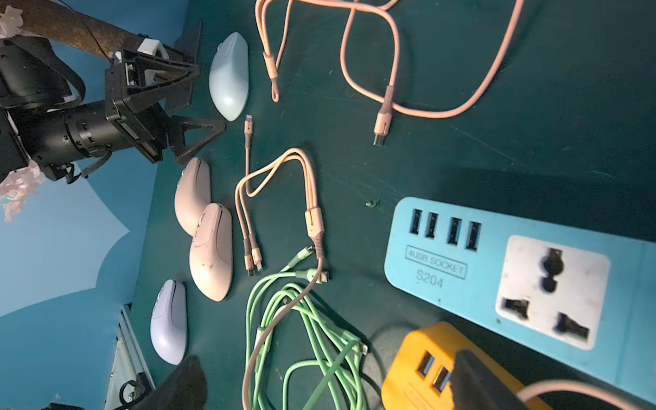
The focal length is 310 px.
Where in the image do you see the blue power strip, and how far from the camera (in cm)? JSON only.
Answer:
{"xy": [550, 285], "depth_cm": 12.8}

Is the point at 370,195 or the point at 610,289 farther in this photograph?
the point at 370,195

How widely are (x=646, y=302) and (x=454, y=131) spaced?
11.8cm

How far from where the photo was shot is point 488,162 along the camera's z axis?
17.9 centimetres

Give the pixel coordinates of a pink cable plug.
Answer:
(247, 124)

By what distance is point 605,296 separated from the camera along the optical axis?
117 mm

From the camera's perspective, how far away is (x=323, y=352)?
24.4cm

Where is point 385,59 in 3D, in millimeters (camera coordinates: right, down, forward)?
(45, -105, 241)

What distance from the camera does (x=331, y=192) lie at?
267mm

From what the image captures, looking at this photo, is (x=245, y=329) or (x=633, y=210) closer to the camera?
(x=633, y=210)

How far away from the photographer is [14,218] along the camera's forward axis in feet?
1.84

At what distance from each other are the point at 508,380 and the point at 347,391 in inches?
4.36

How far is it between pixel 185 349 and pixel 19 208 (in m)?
0.34

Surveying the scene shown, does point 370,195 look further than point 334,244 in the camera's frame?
No

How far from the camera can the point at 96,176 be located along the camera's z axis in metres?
0.63

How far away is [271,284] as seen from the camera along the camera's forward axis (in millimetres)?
313

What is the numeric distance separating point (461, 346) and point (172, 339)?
40.2 centimetres

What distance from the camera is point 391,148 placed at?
0.749ft

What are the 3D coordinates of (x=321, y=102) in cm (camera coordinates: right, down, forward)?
(-0.6, -8.9, 28.9)
